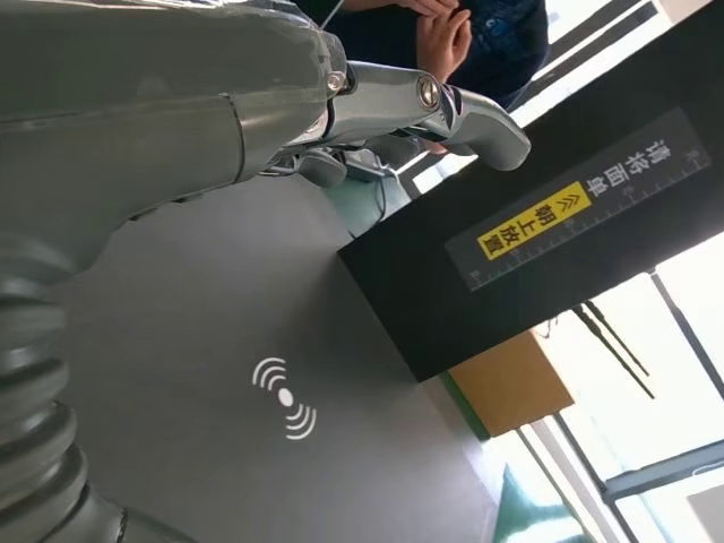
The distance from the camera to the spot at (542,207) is 39.0 cm.
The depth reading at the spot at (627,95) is 35.4 cm.
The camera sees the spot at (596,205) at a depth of 37.5 cm.
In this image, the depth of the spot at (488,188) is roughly 40.6 cm.
